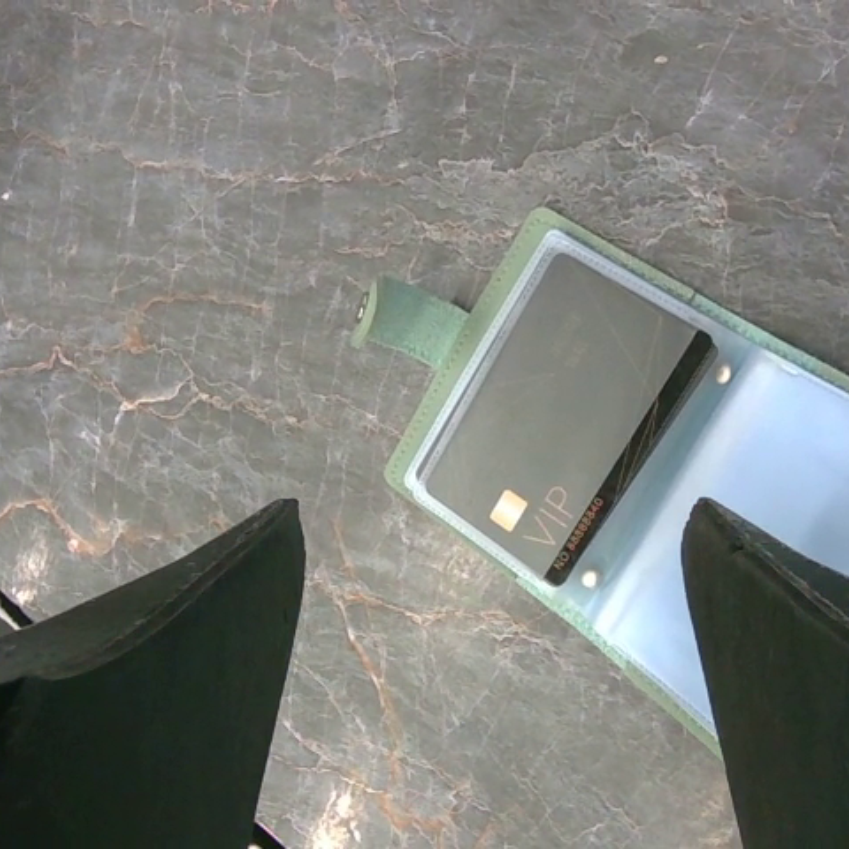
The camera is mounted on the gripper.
Is the black credit card @ (589, 379) inside the sphere of radius 0.2 m centered on the gripper fingertips?
Yes
Which way must the black credit card @ (589, 379) move to reach the small green strap @ (407, 319), left or right?
Left
